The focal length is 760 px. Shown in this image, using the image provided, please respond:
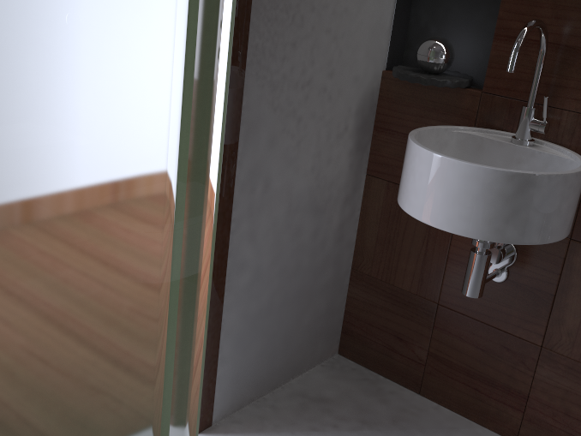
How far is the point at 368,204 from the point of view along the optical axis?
2366 mm

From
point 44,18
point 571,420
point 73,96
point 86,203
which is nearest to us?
point 44,18

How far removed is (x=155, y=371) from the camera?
670 millimetres

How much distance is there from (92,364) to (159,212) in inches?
5.3

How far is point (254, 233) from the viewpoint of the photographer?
1993 millimetres

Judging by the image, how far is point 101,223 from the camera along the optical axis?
567 millimetres

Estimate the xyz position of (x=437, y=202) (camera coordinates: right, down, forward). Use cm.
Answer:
(33, -3, 175)

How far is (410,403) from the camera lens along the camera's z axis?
7.68 feet

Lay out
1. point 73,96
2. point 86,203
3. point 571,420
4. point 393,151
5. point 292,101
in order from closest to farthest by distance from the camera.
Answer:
point 73,96, point 86,203, point 292,101, point 571,420, point 393,151

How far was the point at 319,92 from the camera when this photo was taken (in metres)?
2.03

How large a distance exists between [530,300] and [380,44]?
2.71ft

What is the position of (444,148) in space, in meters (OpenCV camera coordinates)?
(0.40, -0.18, 2.03)

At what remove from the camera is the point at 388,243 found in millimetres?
2349

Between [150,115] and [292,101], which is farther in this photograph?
[292,101]

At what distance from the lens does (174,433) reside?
0.72m

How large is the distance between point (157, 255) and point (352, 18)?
1.55 m

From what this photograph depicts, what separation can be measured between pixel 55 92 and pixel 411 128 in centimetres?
180

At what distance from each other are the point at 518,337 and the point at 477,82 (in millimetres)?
725

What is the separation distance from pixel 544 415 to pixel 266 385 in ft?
2.58

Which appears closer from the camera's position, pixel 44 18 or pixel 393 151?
pixel 44 18

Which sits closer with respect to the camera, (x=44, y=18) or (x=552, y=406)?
(x=44, y=18)

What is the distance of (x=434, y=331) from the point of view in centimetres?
231

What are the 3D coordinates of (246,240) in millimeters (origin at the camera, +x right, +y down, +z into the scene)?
(-115, 58, 1974)
